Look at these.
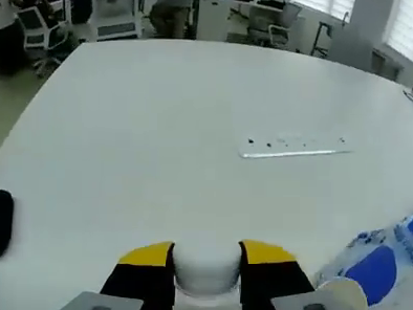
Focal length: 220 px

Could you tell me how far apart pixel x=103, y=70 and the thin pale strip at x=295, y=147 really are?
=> 50.6 cm.
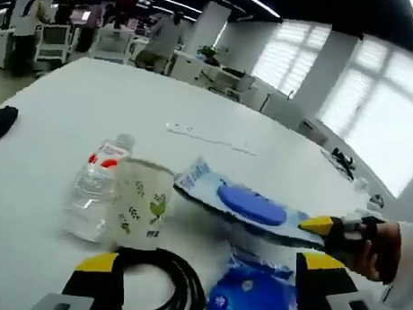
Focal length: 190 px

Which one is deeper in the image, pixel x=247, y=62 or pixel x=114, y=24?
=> Pixel x=247, y=62.
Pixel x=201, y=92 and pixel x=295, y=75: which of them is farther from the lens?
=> Pixel x=295, y=75.
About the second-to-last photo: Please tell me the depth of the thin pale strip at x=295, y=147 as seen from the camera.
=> 39.0 cm.
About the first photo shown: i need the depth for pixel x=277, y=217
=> 28.2 cm.
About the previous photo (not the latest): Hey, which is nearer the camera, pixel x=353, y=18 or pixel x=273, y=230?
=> Pixel x=273, y=230.
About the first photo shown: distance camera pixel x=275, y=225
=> 27.2 cm.
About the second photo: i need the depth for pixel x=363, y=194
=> 110.6 cm.
